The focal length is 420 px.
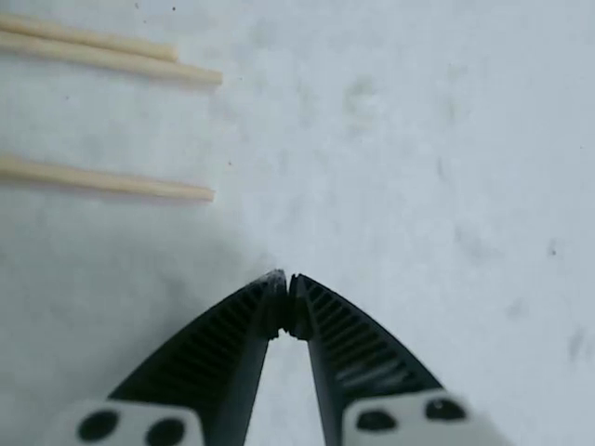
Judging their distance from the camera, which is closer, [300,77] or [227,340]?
[227,340]

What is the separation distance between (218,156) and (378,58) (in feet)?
0.26

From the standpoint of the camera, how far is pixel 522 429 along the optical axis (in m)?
0.17

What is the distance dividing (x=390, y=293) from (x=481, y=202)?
0.196ft

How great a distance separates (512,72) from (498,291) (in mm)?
102

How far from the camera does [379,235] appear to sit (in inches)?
6.41

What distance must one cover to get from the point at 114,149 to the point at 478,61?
158 mm

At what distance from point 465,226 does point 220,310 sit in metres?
0.11

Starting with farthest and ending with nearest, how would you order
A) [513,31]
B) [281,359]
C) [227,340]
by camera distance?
[513,31] → [281,359] → [227,340]

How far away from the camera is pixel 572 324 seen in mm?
191

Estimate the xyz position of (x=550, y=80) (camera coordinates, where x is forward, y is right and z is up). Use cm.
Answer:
(20.5, 11.9, 7.0)

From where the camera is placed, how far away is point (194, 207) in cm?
14.0

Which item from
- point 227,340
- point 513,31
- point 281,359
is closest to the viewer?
point 227,340

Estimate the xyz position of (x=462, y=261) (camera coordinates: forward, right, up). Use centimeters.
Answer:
(17.4, 6.5, -1.6)

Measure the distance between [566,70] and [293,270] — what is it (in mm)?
174

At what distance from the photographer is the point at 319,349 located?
0.10 metres

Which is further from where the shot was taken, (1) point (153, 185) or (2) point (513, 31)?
(2) point (513, 31)

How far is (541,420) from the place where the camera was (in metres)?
0.18

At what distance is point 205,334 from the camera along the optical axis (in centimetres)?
10.4

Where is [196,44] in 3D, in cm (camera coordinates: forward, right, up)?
(14.7, -3.8, 6.3)

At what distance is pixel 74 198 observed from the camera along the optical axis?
12.8cm

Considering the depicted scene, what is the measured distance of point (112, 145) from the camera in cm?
13.4
